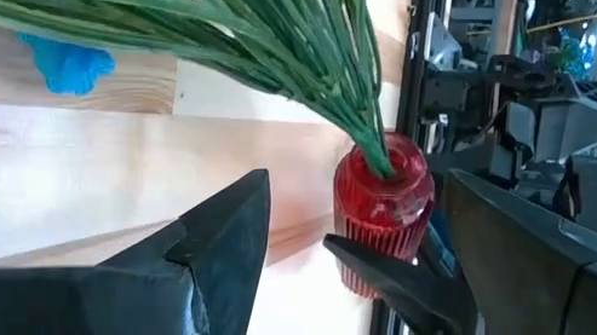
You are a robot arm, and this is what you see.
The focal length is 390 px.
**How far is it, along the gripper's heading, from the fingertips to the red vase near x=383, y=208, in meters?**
0.057 meters along the approach axis.

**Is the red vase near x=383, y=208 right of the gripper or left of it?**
From what I can see, right.

